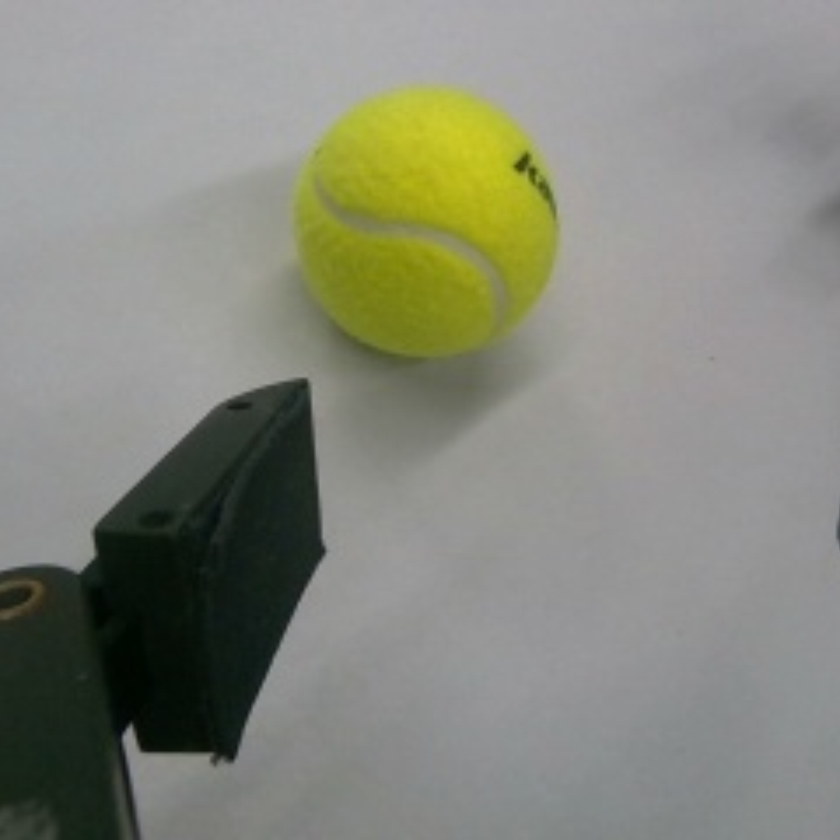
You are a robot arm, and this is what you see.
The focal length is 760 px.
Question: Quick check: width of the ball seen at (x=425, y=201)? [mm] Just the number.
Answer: 60

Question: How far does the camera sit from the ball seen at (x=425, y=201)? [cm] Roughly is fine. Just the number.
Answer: 16

